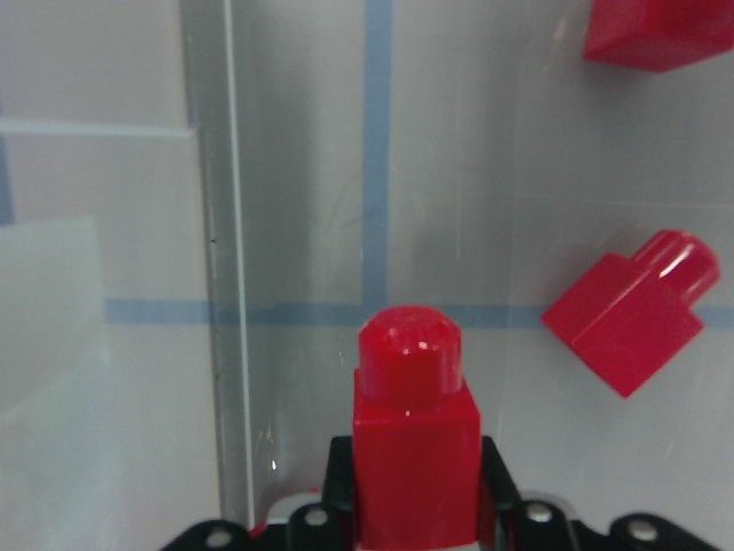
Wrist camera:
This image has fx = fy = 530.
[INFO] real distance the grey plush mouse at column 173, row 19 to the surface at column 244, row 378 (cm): no grey plush mouse in view
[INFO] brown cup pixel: brown cup not found
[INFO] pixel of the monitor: not in this picture
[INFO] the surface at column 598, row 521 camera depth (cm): 25.2
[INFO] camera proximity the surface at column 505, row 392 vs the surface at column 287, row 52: surface at column 287, row 52
